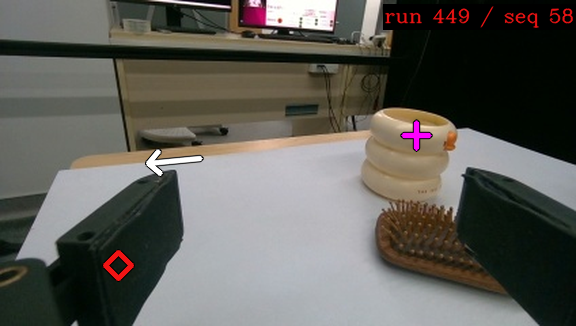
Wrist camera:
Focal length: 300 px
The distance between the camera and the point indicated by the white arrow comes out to 41 centimeters.
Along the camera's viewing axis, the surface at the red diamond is 6 centimeters out.
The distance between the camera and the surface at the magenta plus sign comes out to 33 centimeters.
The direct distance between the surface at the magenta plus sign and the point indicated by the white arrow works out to 35 centimeters.
